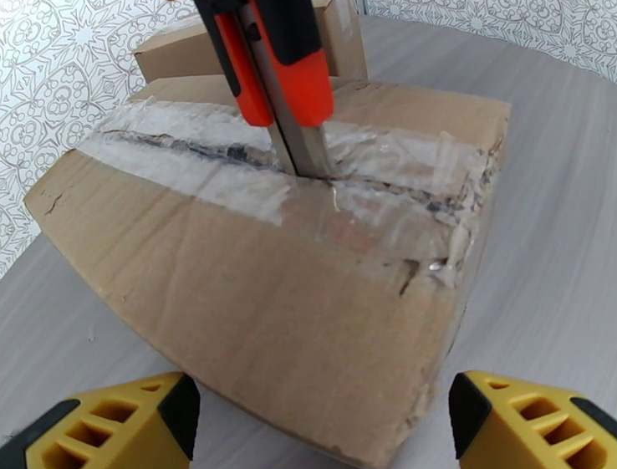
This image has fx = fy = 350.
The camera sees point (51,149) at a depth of 43.0 cm.
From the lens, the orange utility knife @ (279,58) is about 7.7 cm away.
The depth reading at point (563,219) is 24.8 cm.
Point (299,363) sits 8.3 cm from the camera.
